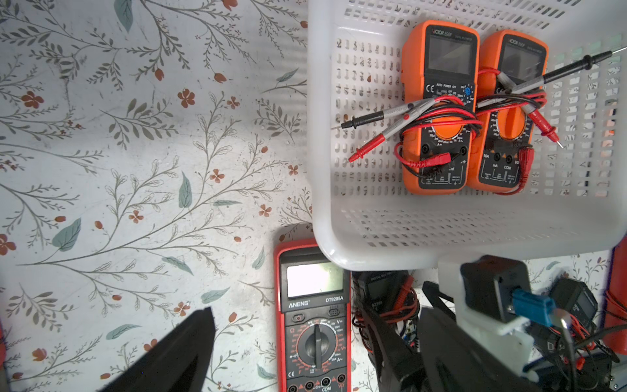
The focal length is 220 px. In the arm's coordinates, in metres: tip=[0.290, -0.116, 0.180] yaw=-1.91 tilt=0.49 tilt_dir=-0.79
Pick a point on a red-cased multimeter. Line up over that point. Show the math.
Red-cased multimeter: pixel (312, 283)
Going straight down, the gripper lands at: (281, 237)
Offset right in the picture ~ 0.031 m
Offset up in the picture ~ -0.043 m
Picture right, in the arm's axes = (cos(yaw), sin(yaw)) = (cos(-1.91), sin(-1.91)) = (-0.333, -0.943)
Picture up, in the arm's axes = (-sin(yaw), cos(yaw)) = (0.943, -0.333)
Move = offset right * picture right + offset up * picture up = 0.031 * (-0.333, -0.943) + (-0.043) * (0.943, -0.333) = (-0.051, -0.015) m
New position = tip + move = (0.290, -0.116) + (-0.051, -0.015) = (0.239, -0.131) m
Distance to move = sqrt((-0.051)**2 + (-0.015)**2) = 0.053 m
Lined up to begin with (within 0.02 m)? 0.053 >= 0.02, so no
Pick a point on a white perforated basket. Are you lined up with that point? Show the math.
White perforated basket: pixel (379, 227)
Going straight down, the gripper lands at: (281, 237)
Offset right in the picture ~ 0.094 m
Offset up in the picture ~ 0.017 m
Picture right, in the arm's axes = (cos(yaw), sin(yaw)) = (cos(-1.91), sin(-1.91)) = (-0.333, -0.943)
Picture up, in the arm's axes = (-sin(yaw), cos(yaw)) = (0.943, -0.333)
Move = offset right * picture right + offset up * picture up = 0.094 * (-0.333, -0.943) + 0.017 * (0.943, -0.333) = (-0.015, -0.094) m
New position = tip + move = (0.290, -0.116) + (-0.015, -0.094) = (0.275, -0.210) m
Distance to move = sqrt((-0.015)**2 + (-0.094)**2) = 0.095 m
Lined up (within 0.02 m)? 0.095 >= 0.02, so no
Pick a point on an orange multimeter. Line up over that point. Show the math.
Orange multimeter: pixel (512, 52)
Going straight down, the gripper lands at: (281, 237)
Offset right in the picture ~ 0.269 m
Offset up in the picture ~ 0.203 m
Picture right, in the arm's axes = (cos(yaw), sin(yaw)) = (cos(-1.91), sin(-1.91)) = (-0.333, -0.943)
Picture up, in the arm's axes = (-sin(yaw), cos(yaw)) = (0.943, -0.333)
Move = offset right * picture right + offset up * picture up = 0.269 * (-0.333, -0.943) + 0.203 * (0.943, -0.333) = (0.102, -0.321) m
New position = tip + move = (0.290, -0.116) + (0.102, -0.321) = (0.392, -0.437) m
Distance to move = sqrt(0.102**2 + (-0.321)**2) = 0.337 m
Lined up to begin with (within 0.02 m)? 0.337 >= 0.02, so no
